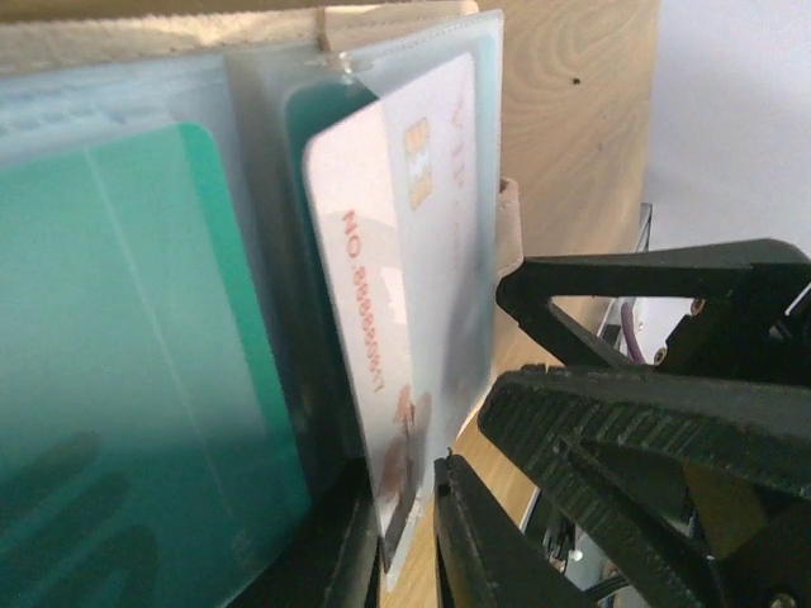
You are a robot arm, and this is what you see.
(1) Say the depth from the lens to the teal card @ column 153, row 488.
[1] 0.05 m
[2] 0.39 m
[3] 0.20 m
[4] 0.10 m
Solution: [1]
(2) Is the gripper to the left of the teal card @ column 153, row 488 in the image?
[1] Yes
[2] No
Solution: [2]
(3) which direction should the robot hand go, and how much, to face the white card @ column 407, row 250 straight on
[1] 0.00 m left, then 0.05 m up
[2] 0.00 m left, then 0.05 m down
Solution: [1]
